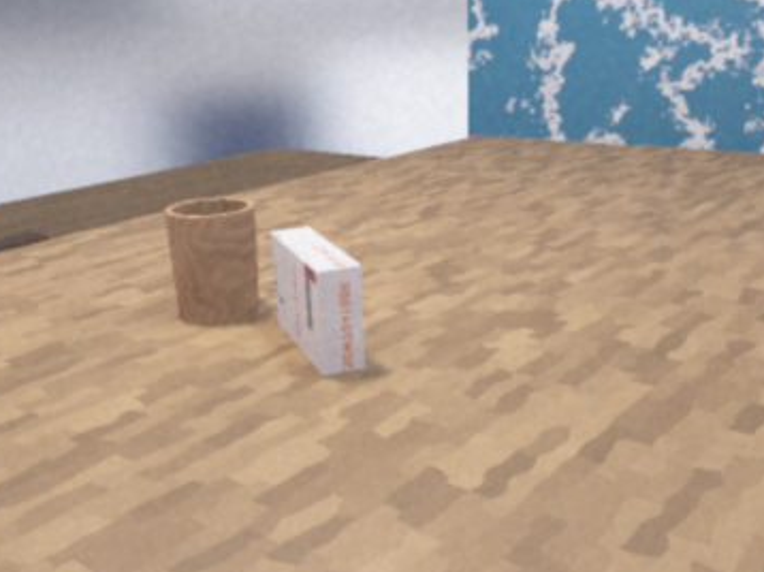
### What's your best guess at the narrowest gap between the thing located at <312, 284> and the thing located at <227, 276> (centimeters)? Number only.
1.9

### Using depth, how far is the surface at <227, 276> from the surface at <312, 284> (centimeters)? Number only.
10.0

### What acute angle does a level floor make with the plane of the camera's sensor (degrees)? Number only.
72

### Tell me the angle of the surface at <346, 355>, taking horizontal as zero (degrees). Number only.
90

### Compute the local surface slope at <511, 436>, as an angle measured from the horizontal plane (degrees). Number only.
0

